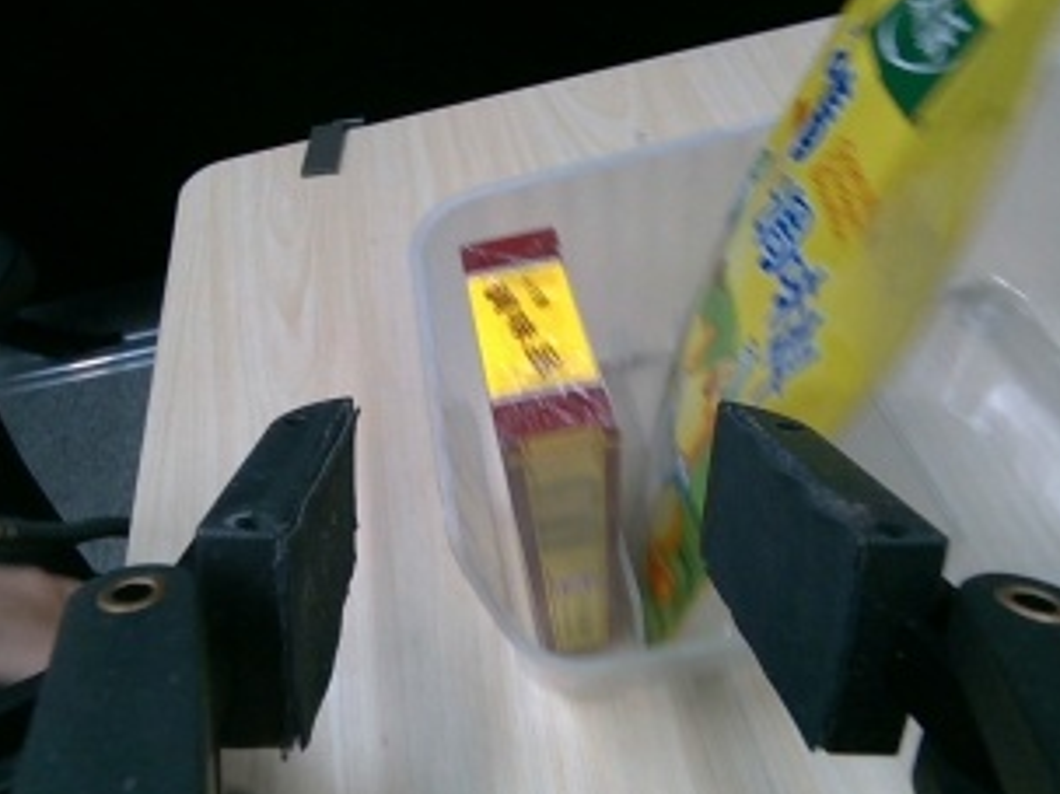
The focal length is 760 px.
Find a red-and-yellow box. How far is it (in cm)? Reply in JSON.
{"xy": [550, 452], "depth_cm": 15.0}
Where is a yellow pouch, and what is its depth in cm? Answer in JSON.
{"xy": [799, 243], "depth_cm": 16.6}
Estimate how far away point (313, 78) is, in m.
0.89
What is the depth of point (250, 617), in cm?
7.1
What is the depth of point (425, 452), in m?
0.30
